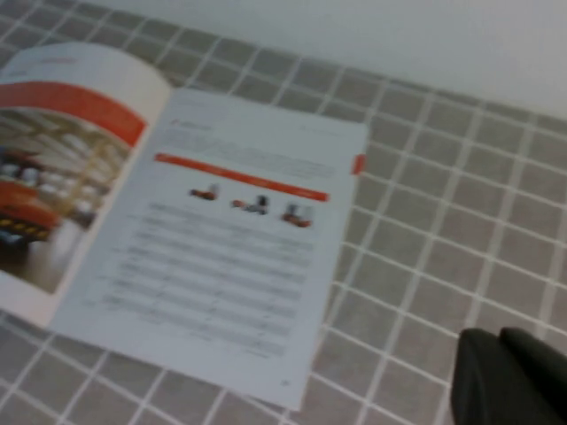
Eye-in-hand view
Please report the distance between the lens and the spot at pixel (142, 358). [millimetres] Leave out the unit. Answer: 420
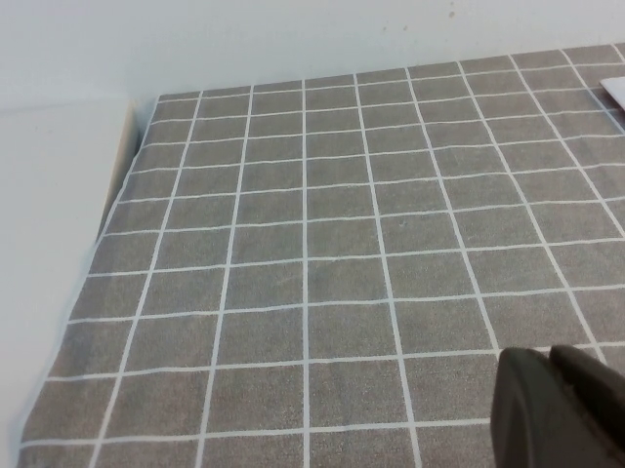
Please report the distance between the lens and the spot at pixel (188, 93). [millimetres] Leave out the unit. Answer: 572
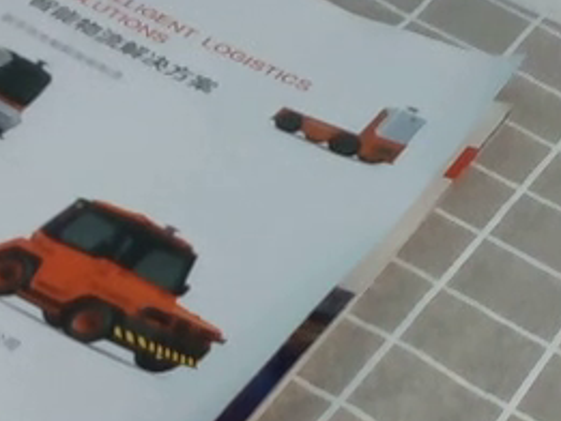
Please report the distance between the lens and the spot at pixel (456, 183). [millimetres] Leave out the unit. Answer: 546
